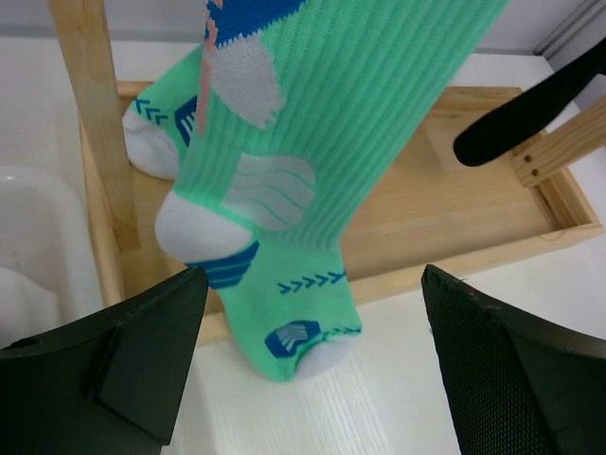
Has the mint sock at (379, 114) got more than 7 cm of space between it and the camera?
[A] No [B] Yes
[B] Yes
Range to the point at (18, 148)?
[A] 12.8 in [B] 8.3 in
[A] 12.8 in
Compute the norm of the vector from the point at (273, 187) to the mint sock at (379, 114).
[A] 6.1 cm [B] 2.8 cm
[A] 6.1 cm
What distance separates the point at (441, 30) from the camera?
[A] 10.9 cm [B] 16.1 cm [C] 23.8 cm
[A] 10.9 cm
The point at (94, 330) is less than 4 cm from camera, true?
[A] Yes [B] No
[B] No
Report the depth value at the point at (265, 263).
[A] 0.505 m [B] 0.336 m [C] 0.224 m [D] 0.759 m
[C] 0.224 m
